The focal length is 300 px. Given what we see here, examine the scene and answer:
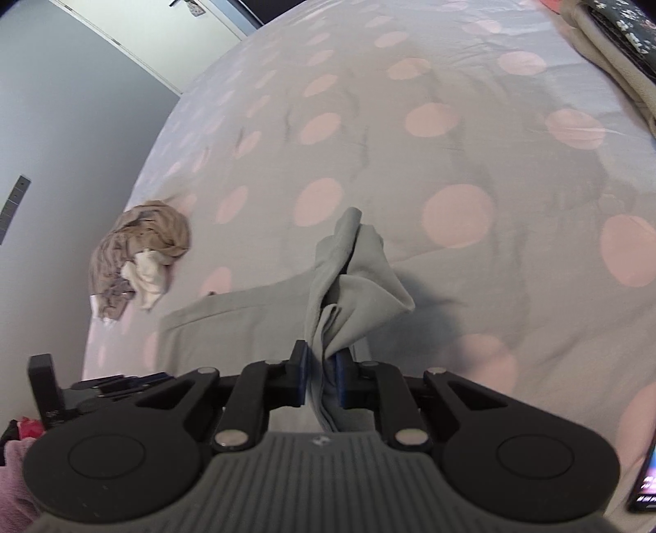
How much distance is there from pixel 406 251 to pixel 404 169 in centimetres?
10.6

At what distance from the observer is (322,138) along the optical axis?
43.7cm

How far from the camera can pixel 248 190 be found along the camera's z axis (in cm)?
48.3

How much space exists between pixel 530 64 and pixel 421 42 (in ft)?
0.73

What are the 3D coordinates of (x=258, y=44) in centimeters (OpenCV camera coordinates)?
(-25.9, -93.6, 96.0)

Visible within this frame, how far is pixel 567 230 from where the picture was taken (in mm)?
205

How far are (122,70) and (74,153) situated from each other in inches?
38.42

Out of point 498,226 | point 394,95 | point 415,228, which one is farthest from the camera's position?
point 394,95

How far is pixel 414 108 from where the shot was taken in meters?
0.36

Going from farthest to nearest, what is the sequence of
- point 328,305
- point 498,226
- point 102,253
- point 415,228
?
point 102,253 → point 415,228 → point 498,226 → point 328,305

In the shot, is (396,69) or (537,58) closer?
(537,58)

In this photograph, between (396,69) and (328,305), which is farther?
(396,69)

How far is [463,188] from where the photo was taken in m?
0.28

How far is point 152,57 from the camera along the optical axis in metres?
1.88

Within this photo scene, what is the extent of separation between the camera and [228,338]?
1.202ft

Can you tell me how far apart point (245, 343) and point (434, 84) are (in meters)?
0.43

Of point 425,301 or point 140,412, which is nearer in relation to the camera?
point 140,412

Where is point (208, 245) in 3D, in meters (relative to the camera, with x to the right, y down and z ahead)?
(-0.188, -0.054, 0.486)

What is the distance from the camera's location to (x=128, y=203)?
991mm

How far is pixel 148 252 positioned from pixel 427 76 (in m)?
0.55

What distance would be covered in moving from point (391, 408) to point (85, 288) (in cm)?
200.8

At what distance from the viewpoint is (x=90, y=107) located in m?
1.52

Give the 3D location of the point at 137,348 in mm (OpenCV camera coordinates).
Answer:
(-362, 139, 517)
